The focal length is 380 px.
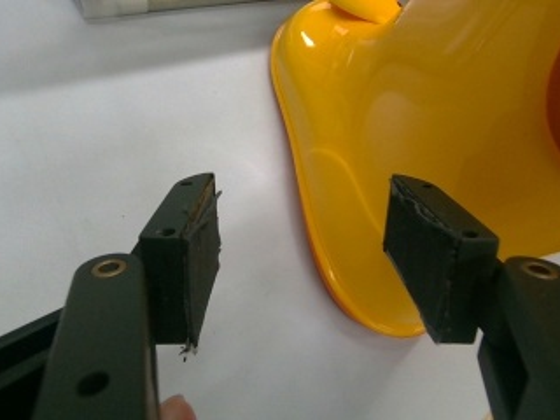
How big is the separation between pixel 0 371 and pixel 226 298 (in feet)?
0.311

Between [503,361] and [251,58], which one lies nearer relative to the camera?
[503,361]

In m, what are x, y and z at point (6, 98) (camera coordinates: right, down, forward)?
(-0.120, -0.049, 0.165)

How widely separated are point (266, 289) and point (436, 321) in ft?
0.287

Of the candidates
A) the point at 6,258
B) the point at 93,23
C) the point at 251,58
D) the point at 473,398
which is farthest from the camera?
the point at 251,58

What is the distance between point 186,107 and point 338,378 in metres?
0.147

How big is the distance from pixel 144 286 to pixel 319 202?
11.7cm

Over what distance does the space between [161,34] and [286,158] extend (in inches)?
4.05

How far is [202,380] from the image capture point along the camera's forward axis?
0.136m

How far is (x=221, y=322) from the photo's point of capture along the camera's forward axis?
148mm

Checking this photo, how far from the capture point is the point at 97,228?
15.1 centimetres

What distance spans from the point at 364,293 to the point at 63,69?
0.578 ft

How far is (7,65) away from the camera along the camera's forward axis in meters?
0.173

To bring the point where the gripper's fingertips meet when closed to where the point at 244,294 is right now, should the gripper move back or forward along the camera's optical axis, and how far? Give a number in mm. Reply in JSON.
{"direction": "forward", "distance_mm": 49}

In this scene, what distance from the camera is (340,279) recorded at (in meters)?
0.165

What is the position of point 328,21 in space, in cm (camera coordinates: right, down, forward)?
(2.7, -10.5, 21.2)

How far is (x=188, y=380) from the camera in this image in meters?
0.135

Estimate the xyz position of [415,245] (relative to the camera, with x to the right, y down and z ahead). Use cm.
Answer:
(3.3, 0.9, 9.2)

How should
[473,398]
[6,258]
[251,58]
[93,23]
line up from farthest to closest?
[251,58] → [93,23] → [473,398] → [6,258]

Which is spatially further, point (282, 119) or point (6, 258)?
point (282, 119)

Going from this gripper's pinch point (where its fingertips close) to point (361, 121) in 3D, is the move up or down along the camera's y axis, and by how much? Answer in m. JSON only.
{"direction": "up", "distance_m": 0.038}

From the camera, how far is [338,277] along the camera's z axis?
0.165m

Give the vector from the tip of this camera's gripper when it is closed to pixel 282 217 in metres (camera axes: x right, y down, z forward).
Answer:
(-0.003, 0.008, 0.074)

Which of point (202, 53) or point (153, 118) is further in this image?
point (202, 53)

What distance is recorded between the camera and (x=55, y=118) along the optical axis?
16.8 centimetres

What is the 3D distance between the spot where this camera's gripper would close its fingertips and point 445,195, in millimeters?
39

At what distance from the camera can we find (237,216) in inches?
6.85
